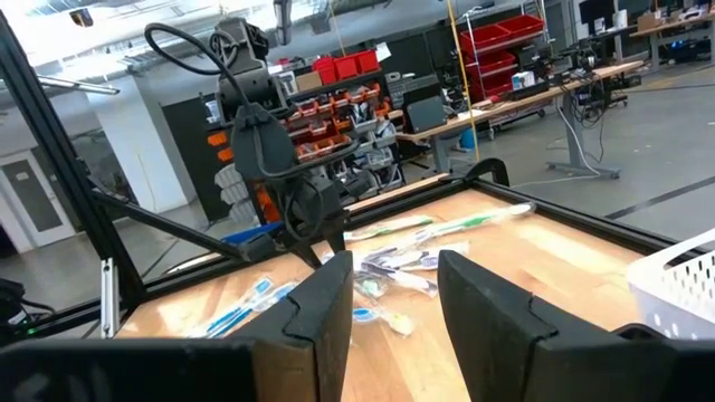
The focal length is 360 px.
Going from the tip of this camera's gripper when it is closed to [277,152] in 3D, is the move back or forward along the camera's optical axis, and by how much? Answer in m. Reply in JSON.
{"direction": "forward", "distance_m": 0.268}

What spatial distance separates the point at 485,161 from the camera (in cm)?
76.8

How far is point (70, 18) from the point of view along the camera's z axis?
151.88 inches

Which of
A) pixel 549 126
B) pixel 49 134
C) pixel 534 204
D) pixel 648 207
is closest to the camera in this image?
pixel 534 204

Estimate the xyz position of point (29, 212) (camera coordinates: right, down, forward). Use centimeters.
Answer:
(-439.0, 12.5, 478.1)

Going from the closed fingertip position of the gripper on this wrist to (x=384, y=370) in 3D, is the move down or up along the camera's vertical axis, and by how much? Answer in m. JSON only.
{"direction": "down", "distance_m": 0.142}

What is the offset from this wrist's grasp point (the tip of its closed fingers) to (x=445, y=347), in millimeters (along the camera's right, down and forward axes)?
(73, 122, 242)

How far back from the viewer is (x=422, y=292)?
454 mm

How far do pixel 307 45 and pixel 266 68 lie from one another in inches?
194.97

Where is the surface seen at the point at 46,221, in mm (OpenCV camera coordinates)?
(-4230, 248, 4850)

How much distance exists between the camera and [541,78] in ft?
8.589

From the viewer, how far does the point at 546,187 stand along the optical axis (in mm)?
2787

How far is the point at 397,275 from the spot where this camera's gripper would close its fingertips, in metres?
0.409

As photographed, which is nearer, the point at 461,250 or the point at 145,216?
the point at 461,250

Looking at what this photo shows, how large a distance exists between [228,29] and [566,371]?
575mm

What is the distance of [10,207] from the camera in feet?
15.445

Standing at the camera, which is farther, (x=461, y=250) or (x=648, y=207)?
(x=648, y=207)

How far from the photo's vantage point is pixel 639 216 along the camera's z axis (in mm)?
2032

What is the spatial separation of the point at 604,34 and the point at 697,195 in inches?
126.33

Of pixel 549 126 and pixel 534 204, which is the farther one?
pixel 549 126

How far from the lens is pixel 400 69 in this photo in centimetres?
499.5

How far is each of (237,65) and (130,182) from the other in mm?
5451

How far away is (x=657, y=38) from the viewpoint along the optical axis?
5057mm

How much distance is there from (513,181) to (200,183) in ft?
10.581

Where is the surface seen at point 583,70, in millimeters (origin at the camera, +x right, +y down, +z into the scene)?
(1599, -943, 2556)

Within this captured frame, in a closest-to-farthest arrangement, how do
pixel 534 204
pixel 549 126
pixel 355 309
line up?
pixel 355 309, pixel 534 204, pixel 549 126

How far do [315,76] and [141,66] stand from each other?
3824 mm
